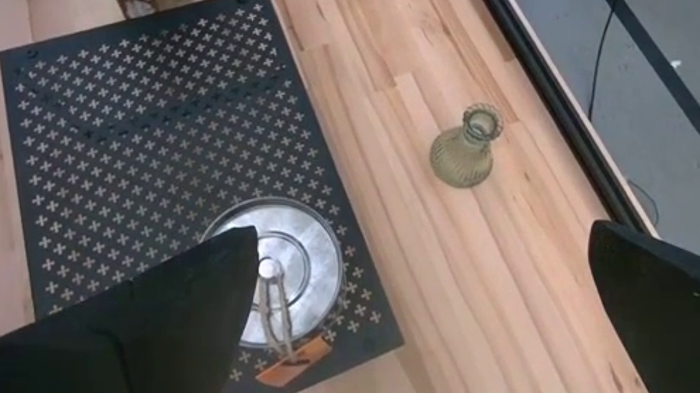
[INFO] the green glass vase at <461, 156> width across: 2.3 inches
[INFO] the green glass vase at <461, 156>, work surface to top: 3.4 inches
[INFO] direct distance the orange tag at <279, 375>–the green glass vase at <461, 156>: 11.7 inches
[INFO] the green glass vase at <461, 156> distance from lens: 18.5 inches
